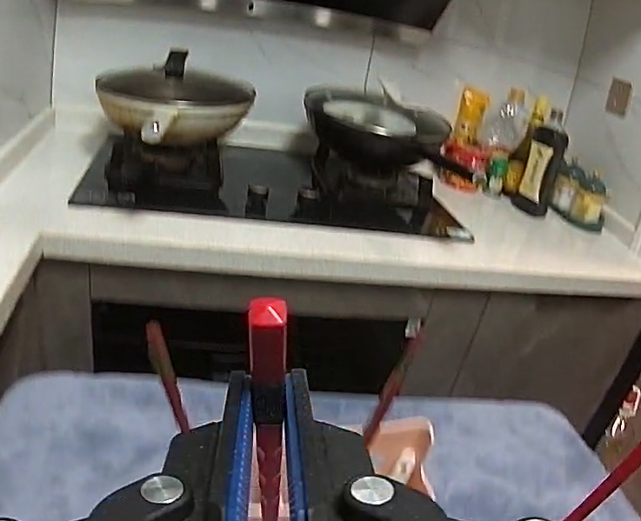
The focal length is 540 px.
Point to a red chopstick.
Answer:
[266,342]

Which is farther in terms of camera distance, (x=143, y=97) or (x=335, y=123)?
(x=335, y=123)

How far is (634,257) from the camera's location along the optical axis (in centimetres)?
116.9

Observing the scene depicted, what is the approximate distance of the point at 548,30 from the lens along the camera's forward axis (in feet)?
4.460

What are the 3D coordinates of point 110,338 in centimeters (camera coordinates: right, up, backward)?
(-36.4, -13.9, -87.8)

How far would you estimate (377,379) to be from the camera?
103.7cm

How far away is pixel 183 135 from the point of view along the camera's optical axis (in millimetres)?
940

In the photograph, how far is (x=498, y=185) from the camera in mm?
1342

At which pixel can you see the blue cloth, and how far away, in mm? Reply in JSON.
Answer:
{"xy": [484, 464], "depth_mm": 564}

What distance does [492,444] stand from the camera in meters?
0.601

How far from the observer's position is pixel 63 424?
19.84 inches

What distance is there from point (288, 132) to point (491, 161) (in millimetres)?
534

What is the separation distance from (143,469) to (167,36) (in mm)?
1046

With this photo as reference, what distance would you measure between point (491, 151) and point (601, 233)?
0.371 meters

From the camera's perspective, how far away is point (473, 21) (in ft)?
4.303

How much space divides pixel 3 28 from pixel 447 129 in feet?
3.009

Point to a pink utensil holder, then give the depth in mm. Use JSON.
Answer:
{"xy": [404, 448], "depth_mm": 415}

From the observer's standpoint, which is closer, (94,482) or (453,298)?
(94,482)

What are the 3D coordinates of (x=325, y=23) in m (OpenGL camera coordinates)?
(0.021, 0.568, -1.197)

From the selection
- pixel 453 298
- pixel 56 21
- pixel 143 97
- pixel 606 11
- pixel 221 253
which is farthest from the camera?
pixel 606 11
